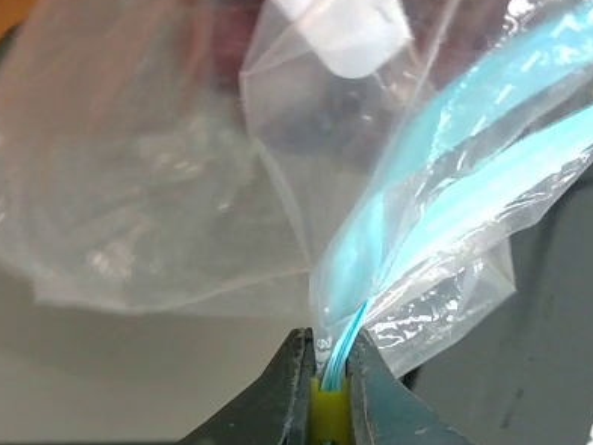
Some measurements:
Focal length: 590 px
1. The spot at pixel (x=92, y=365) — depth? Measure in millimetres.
269 mm
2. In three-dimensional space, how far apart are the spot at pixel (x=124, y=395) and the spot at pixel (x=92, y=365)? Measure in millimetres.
20 mm
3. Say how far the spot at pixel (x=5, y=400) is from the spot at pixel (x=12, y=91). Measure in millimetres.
139 mm
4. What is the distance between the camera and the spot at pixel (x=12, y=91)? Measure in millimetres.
278 mm
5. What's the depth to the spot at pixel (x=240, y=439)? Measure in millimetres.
80 mm
